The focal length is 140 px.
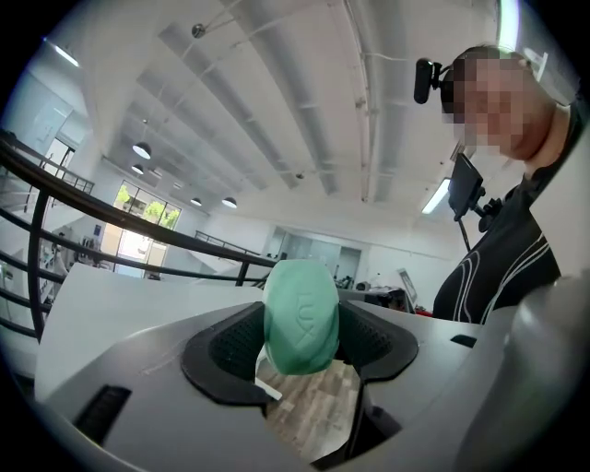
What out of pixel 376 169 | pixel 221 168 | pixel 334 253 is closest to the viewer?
pixel 376 169

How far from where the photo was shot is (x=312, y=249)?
7.284m

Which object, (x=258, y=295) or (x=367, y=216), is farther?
(x=367, y=216)

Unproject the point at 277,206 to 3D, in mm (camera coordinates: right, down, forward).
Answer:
(-834, -1261, 6019)

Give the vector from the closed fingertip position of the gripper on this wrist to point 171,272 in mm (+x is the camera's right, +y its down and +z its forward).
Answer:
(-916, 222, 687)

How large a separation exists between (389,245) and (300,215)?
336.3 centimetres

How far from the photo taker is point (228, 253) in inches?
45.58

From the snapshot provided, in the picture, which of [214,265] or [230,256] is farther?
[214,265]

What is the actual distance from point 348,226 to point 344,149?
8.188 ft

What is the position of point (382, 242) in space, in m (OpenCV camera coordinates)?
(2.722, 0.265, 4.059)

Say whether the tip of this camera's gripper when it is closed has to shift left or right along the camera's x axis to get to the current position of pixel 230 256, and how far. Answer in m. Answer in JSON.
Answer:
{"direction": "left", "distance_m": 0.615}

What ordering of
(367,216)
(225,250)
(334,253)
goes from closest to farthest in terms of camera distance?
(225,250) → (367,216) → (334,253)

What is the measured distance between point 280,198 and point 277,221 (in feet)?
3.615

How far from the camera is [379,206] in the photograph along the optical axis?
4.398 metres

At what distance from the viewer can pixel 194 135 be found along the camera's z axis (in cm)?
352.0

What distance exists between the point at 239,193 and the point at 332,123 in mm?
6129

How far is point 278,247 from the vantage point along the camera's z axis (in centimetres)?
760.5

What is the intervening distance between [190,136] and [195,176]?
9.249ft

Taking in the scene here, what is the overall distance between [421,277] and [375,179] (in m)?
3.171

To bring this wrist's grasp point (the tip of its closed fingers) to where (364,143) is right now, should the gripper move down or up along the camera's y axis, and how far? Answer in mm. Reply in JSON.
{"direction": "up", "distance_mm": 2006}

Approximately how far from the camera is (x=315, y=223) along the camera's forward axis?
5.165m

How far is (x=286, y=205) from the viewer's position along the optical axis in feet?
19.280

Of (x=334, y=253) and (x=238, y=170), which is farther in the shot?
(x=334, y=253)

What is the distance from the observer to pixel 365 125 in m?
2.051

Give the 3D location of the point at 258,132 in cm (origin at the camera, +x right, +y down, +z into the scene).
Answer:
(-110.8, -296.5, 343.0)

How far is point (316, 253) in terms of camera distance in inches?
282.11

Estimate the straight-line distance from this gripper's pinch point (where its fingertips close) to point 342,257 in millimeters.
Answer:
7336
